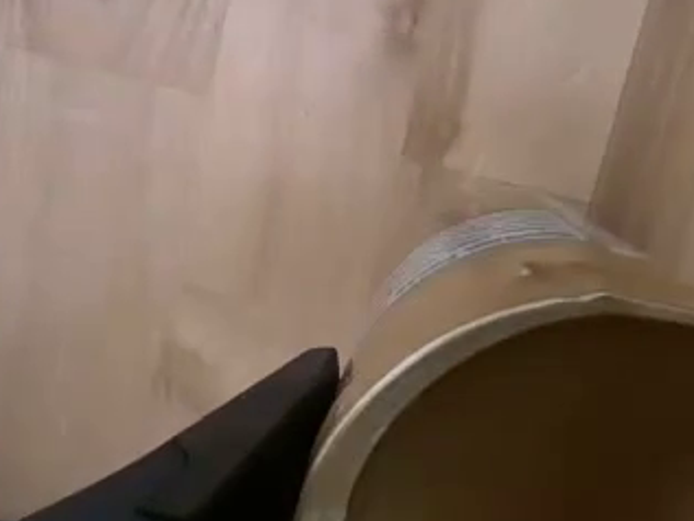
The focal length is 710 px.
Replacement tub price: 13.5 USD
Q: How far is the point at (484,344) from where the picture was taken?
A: Estimated at 6.7 cm.
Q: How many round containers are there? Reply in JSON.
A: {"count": 1}
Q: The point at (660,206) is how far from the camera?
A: The point at (660,206) sits about 16.2 cm away.
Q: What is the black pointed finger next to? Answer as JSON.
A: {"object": "black pointed finger", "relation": "next to", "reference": "tan round container"}
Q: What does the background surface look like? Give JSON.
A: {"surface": "light wood-look planks"}
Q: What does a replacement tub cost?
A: A replacement tub costs 13.5 USD.
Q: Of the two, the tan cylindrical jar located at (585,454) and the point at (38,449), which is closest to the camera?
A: That's the tan cylindrical jar located at (585,454).
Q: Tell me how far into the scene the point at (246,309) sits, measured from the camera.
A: I'd say 18.0 cm.
